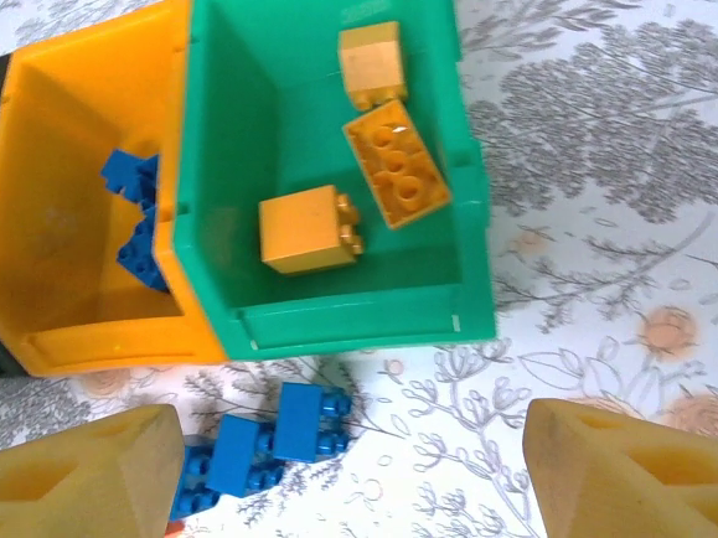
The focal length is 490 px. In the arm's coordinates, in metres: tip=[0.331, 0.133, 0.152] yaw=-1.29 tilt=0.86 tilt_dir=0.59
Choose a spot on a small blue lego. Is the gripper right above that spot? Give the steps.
Small blue lego: at (309, 433)
Where the gripper would land: (455, 425)
Offset right in the picture: about -0.056 m
Offset up in the picture: about -0.003 m
Picture right, in the arm's axes = (cos(yaw), sin(yaw)) = (cos(-1.29), sin(-1.29)) = (0.277, -0.961)
Picture up, in the arm's axes = (-sin(yaw), cos(yaw)) = (0.961, 0.277)
Move = offset right * picture right + offset up * picture up = -0.056 * (0.277, -0.961) + (-0.003) * (0.961, 0.277) = (-0.018, 0.053) m
Goal = tip + move = (0.331, 0.133) + (-0.018, 0.053) = (0.313, 0.186) m
Length of the move = sqrt((-0.018)^2 + 0.053^2) = 0.056 m
Lined up (within 0.02 m)? 0.056 >= 0.02, so no
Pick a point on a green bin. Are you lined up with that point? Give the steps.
Green bin: at (267, 103)
Where the gripper would land: (455, 425)
Offset right in the picture: about -0.087 m
Offset up in the picture: about 0.176 m
Picture right, in the arm's axes = (cos(yaw), sin(yaw)) = (cos(-1.29), sin(-1.29)) = (0.277, -0.961)
Picture up, in the arm's axes = (-sin(yaw), cos(yaw)) = (0.961, 0.277)
Move = offset right * picture right + offset up * picture up = -0.087 * (0.277, -0.961) + 0.176 * (0.961, 0.277) = (0.145, 0.132) m
Goal = tip + move = (0.331, 0.133) + (0.145, 0.132) = (0.476, 0.265) m
Length of the move = sqrt(0.145^2 + 0.132^2) = 0.196 m
Lined up (within 0.02 m)? 0.196 >= 0.02, so no
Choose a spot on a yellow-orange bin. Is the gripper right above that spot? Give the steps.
Yellow-orange bin: at (93, 91)
Where the gripper would land: (455, 425)
Offset right in the picture: about -0.192 m
Offset up in the picture: about 0.194 m
Picture right, in the arm's axes = (cos(yaw), sin(yaw)) = (cos(-1.29), sin(-1.29)) = (0.277, -0.961)
Picture up, in the arm's axes = (-sin(yaw), cos(yaw)) = (0.961, 0.277)
Move = offset right * picture right + offset up * picture up = -0.192 * (0.277, -0.961) + 0.194 * (0.961, 0.277) = (0.133, 0.238) m
Goal = tip + move = (0.331, 0.133) + (0.133, 0.238) = (0.464, 0.371) m
Length of the move = sqrt(0.133^2 + 0.238^2) = 0.273 m
Lined up (within 0.02 m)? 0.273 >= 0.02, so no
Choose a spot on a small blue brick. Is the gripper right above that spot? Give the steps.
Small blue brick: at (196, 497)
Where the gripper would land: (455, 425)
Offset right in the picture: about -0.115 m
Offset up in the picture: about -0.029 m
Picture right, in the arm's axes = (cos(yaw), sin(yaw)) = (cos(-1.29), sin(-1.29)) = (0.277, -0.961)
Picture up, in the arm's axes = (-sin(yaw), cos(yaw)) = (0.961, 0.277)
Move = offset right * picture right + offset up * picture up = -0.115 * (0.277, -0.961) + (-0.029) * (0.961, 0.277) = (-0.060, 0.102) m
Goal = tip + move = (0.331, 0.133) + (-0.060, 0.102) = (0.271, 0.235) m
Length of the move = sqrt((-0.060)^2 + 0.102^2) = 0.118 m
Lined up (within 0.02 m)? 0.118 >= 0.02, so no
